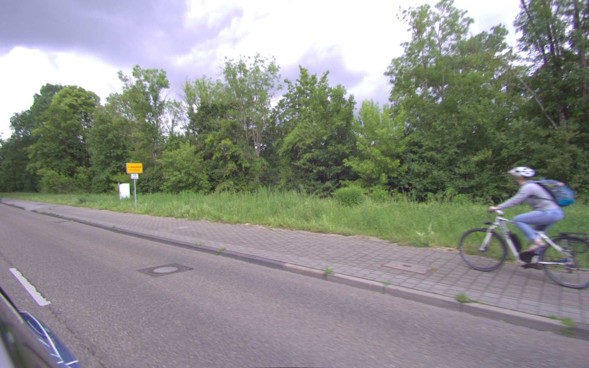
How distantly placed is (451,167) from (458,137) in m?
2.01

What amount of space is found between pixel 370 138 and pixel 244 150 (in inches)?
611

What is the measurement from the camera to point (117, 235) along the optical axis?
10.6 m

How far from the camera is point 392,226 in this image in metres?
8.23

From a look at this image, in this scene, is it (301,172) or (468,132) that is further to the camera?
(301,172)

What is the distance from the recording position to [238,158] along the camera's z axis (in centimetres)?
3424

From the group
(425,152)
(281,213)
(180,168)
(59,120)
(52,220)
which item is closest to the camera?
(281,213)

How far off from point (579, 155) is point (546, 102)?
12.0ft

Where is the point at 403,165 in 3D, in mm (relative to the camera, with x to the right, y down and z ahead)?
(8339, -1245, 22379)

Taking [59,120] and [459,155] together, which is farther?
[59,120]

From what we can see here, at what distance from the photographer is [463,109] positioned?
20.9 metres

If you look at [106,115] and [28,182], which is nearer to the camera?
[106,115]

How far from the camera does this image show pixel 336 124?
22.6 m

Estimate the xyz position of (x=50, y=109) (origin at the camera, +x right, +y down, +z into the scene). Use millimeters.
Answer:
(-43907, -13221, 56203)

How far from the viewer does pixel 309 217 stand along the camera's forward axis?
10075 mm

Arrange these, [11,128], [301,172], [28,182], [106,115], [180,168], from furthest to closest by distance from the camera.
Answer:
[28,182], [11,128], [106,115], [180,168], [301,172]

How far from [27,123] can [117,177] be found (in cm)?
4217

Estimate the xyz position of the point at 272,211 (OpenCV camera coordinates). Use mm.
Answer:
(-696, 1093, 12161)

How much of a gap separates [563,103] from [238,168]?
27.6m

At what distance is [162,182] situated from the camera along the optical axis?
4036 centimetres

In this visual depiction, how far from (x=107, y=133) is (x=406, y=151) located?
184 ft

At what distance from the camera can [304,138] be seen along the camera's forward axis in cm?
2593

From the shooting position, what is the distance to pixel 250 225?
1054cm
